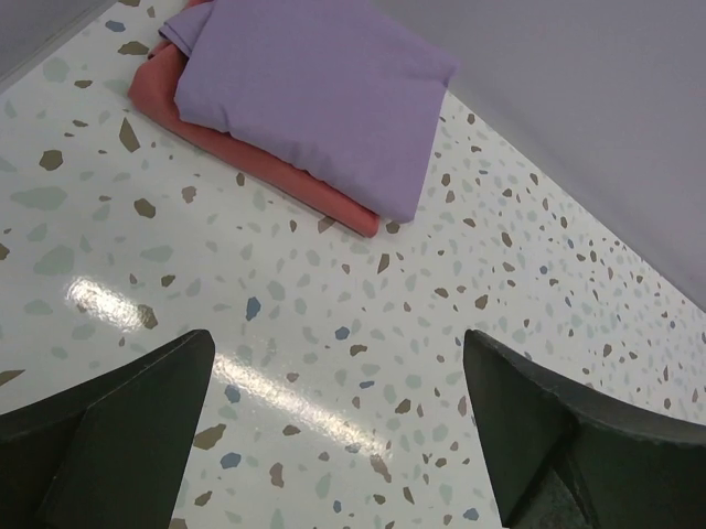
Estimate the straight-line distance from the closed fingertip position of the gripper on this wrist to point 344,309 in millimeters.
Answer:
273

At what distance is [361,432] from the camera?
394 mm

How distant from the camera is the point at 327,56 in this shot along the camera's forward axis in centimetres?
42.6

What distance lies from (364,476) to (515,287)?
296mm

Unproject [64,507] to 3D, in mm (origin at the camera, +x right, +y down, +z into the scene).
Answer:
(-51, 41, 73)

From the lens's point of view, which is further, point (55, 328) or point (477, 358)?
point (55, 328)

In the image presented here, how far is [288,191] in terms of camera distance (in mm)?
412

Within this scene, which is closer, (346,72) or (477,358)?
(477,358)

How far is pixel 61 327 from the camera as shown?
30.9cm

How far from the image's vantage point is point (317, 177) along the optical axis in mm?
393

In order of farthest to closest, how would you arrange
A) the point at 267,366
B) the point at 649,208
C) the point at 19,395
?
1. the point at 649,208
2. the point at 267,366
3. the point at 19,395

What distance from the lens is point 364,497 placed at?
0.38m

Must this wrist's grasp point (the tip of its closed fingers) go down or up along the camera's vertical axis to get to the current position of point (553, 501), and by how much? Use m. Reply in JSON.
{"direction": "down", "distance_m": 0.021}

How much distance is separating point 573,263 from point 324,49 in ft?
1.44

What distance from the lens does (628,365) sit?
0.60 metres

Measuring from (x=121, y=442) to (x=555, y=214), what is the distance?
0.64m

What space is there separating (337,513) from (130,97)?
39.6 cm

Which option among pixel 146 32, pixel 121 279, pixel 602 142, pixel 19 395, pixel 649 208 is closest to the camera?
pixel 19 395

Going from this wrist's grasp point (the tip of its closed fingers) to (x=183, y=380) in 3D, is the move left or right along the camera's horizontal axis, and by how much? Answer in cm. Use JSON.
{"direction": "left", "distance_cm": 4.2}

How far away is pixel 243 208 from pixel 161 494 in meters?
0.32

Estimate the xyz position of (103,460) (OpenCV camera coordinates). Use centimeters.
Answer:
(-5.0, 3.8, 8.3)

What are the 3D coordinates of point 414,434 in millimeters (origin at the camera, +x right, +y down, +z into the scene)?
(53, 163, 418)

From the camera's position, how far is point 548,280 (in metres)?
0.57

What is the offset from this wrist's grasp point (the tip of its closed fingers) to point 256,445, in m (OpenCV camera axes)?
(-0.076, 0.121, 0.201)

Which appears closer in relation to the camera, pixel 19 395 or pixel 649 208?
pixel 19 395

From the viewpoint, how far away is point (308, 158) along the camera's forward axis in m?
0.38

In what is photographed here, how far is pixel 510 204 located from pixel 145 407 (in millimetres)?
554
